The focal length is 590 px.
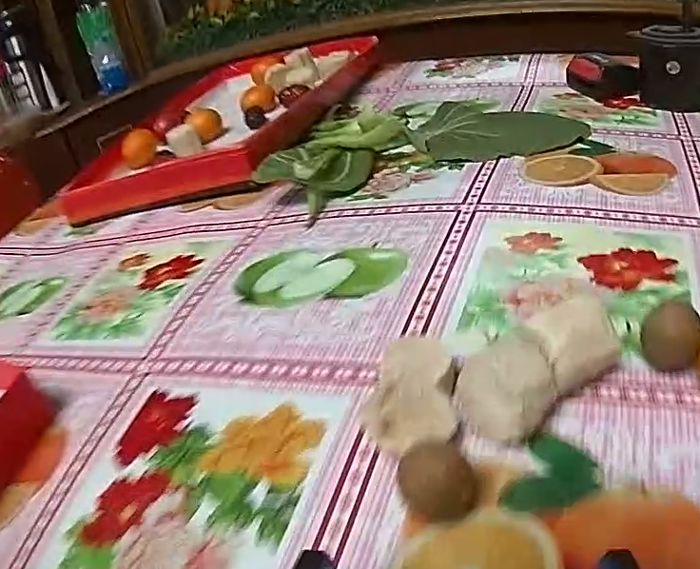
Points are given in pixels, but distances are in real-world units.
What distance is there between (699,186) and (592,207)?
67 mm

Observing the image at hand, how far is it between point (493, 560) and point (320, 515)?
0.053 metres

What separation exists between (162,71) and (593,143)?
1.319 metres

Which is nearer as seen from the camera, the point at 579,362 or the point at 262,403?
the point at 579,362

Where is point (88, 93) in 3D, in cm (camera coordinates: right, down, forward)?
(-74.4, -56.4, 148.2)

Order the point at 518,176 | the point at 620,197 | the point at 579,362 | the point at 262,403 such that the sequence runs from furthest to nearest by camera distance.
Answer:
the point at 518,176 > the point at 620,197 > the point at 262,403 > the point at 579,362

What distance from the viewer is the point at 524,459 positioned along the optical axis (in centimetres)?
16.1

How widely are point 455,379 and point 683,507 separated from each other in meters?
0.081

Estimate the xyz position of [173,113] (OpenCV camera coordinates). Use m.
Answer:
(-0.186, -0.183, 0.577)

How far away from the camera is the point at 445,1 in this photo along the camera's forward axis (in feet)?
3.825

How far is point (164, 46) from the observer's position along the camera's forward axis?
4.636 ft

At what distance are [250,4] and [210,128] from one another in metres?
0.965

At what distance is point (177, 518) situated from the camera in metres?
0.176

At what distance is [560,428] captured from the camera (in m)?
0.167

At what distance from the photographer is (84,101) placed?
58.12 inches

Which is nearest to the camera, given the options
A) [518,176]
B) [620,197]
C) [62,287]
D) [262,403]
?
[262,403]

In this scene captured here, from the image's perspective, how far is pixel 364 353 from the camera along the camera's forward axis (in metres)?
0.219

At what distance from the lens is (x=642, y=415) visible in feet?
0.531

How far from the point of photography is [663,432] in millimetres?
154

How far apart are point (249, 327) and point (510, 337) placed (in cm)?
12.3

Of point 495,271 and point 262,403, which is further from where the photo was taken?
point 495,271

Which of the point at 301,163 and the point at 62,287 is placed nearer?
the point at 301,163

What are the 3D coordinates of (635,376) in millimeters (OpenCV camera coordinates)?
(94, 28, 176)
